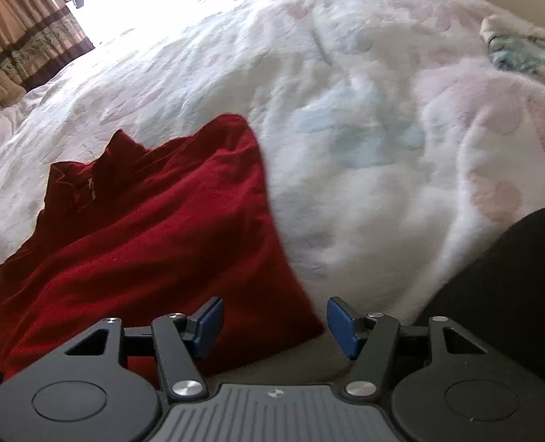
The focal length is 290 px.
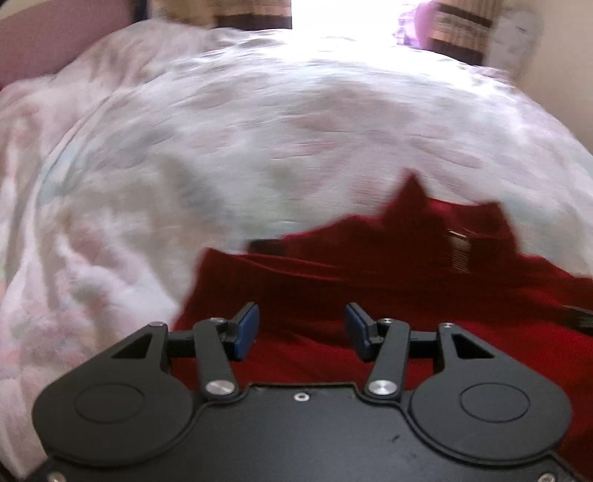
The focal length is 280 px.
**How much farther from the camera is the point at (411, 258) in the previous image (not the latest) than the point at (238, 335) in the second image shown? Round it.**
0.06m

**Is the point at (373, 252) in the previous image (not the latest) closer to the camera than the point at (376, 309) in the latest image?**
yes

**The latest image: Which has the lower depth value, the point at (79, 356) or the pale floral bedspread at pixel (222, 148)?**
the point at (79, 356)

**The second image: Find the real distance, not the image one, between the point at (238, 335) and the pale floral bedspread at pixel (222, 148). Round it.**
around 0.35m

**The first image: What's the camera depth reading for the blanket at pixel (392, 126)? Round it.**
around 0.24m

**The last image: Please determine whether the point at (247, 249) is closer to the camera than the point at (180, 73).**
yes

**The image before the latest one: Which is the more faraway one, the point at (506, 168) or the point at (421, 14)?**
the point at (421, 14)

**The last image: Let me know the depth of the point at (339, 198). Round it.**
around 0.31m

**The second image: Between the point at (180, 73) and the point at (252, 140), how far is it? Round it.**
around 0.56m

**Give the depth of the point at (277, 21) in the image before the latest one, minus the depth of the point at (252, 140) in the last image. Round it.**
0.09m

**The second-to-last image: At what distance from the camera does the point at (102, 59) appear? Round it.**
around 0.82m

